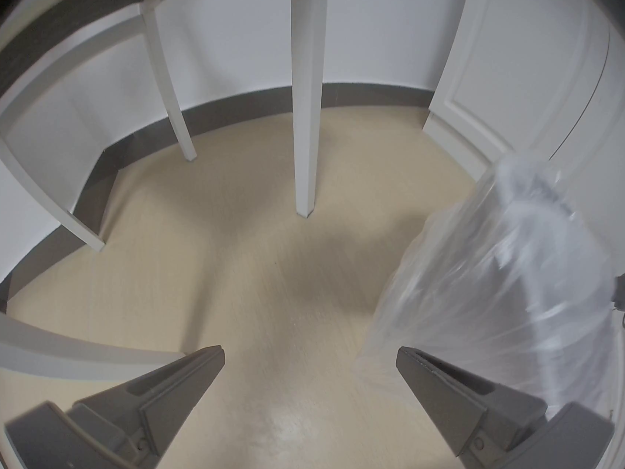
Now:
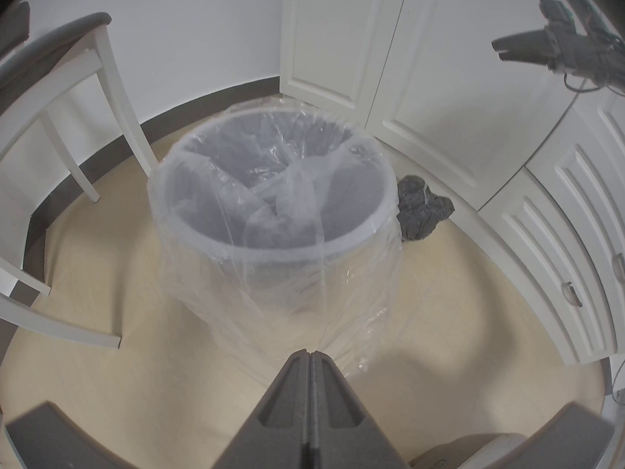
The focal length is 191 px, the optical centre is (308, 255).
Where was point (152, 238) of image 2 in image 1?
[265, 240]
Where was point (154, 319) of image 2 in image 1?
[251, 357]
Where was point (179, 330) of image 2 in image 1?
[284, 385]
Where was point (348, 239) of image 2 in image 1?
moved
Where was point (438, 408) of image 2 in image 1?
out of view
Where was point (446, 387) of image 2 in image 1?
out of view
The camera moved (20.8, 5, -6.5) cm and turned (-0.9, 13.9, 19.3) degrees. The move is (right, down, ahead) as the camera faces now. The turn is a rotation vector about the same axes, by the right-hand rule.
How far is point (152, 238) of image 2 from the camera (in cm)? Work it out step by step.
Same point in image 1: (265, 240)
Lens distortion: too large to triangulate
Estimated depth ≈ 36.9 cm
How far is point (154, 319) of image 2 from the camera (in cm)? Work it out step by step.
Same point in image 1: (251, 357)
Lens distortion: too large to triangulate
Estimated depth ≈ 29.4 cm
